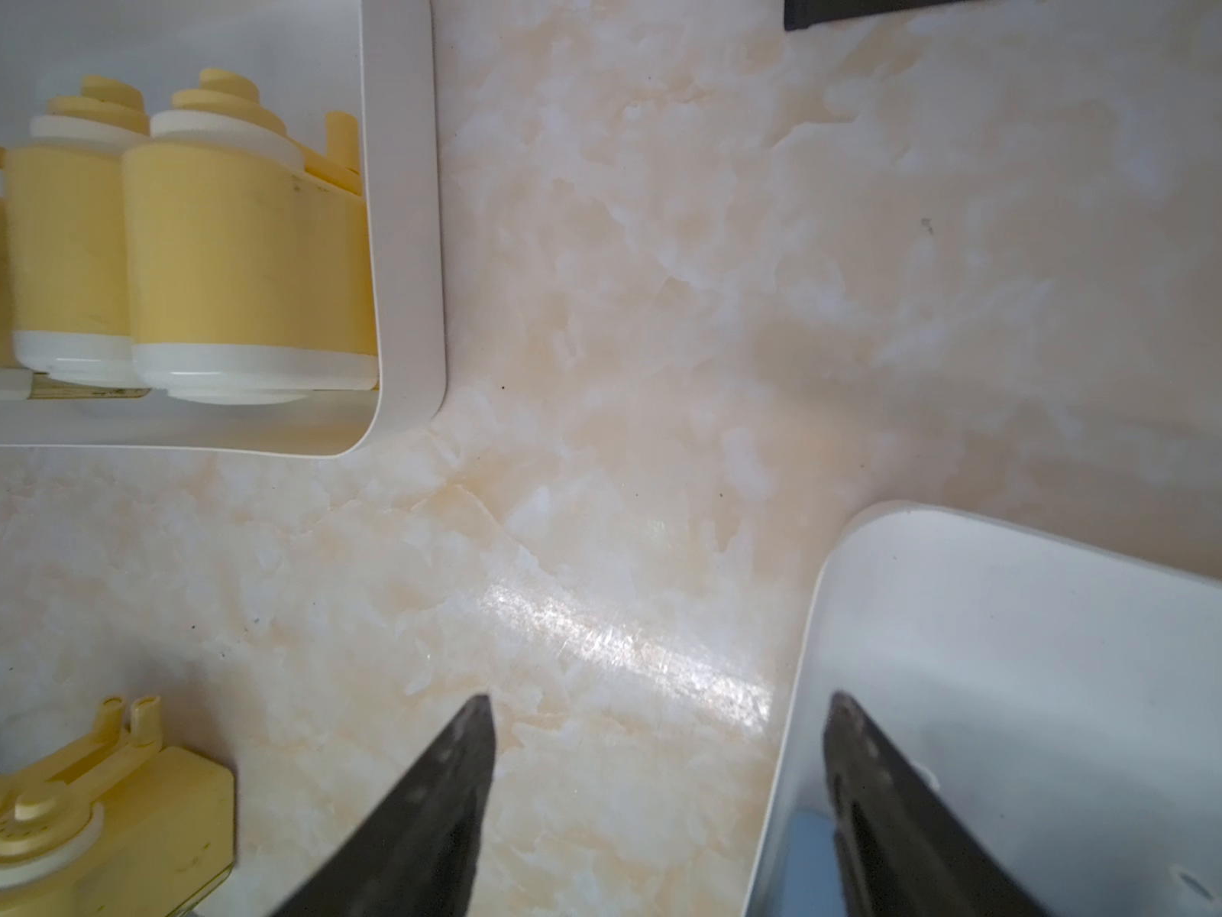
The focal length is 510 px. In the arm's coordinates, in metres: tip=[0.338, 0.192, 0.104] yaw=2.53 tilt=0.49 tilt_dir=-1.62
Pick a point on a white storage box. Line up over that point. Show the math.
White storage box: pixel (326, 55)
Where the gripper would land: (735, 580)
Error right in the image ≈ -0.176 m
Error up in the image ≈ 0.198 m
Image right, in the arm's axes = (cos(yaw), sin(yaw)) = (cos(2.53), sin(2.53)) = (-0.819, 0.574)
Image up, in the arm's axes = (-sin(yaw), cos(yaw)) = (-0.574, -0.819)
Move = error right * image right + error up * image up = -0.176 * (-0.819, 0.574) + 0.198 * (-0.574, -0.819) = (0.030, -0.263) m
Target = tip + move = (0.338, 0.192) + (0.030, -0.263) = (0.368, -0.071) m
Length of the move = sqrt(0.030^2 + (-0.263)^2) = 0.265 m
Lined up to begin with (within 0.02 m)? 0.265 >= 0.02, so no
